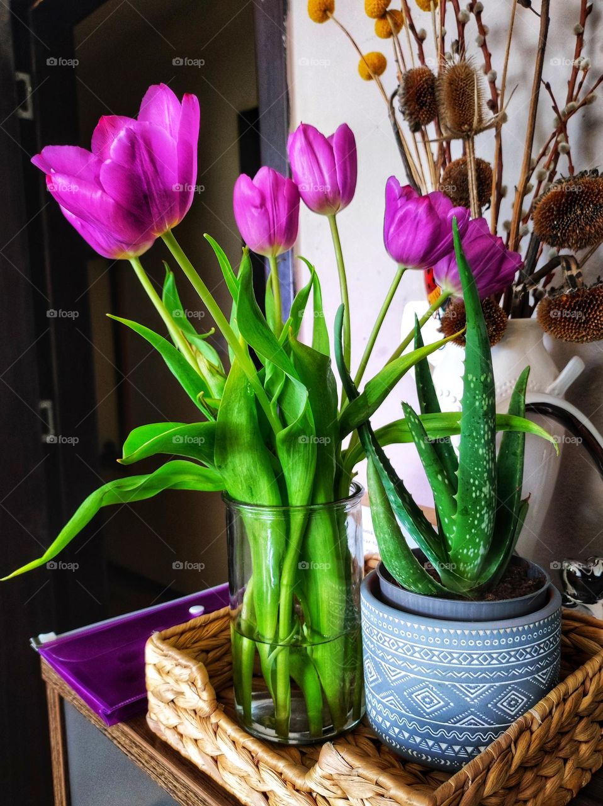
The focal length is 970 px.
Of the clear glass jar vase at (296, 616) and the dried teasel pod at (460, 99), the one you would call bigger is the clear glass jar vase.
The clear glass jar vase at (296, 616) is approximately 0.098 m in width.
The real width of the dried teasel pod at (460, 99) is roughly 0.047 m.
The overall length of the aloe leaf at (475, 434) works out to 0.240 m.
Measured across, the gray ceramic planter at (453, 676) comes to 0.134 m.
